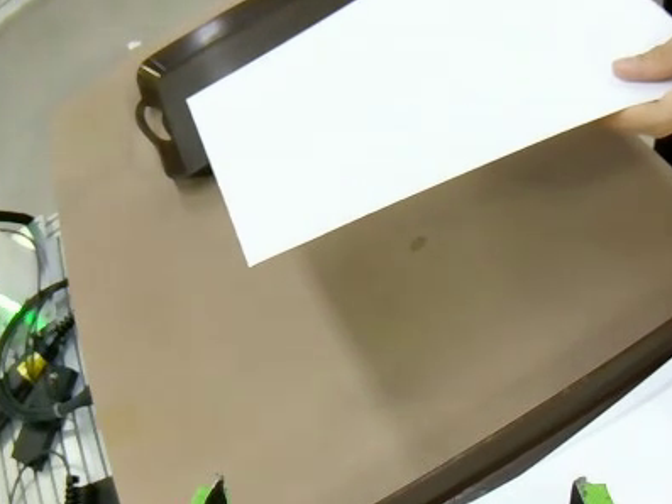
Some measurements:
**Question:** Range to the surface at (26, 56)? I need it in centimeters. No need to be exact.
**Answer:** 328 cm

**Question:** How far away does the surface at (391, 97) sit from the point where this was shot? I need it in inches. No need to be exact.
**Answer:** 16 in

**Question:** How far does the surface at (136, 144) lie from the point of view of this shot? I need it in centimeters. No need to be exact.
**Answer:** 78 cm

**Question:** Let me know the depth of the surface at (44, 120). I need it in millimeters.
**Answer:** 2737 mm

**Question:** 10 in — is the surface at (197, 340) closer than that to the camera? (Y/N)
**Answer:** N

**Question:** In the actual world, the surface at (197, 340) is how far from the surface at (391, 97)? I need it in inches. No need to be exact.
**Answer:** 12 in

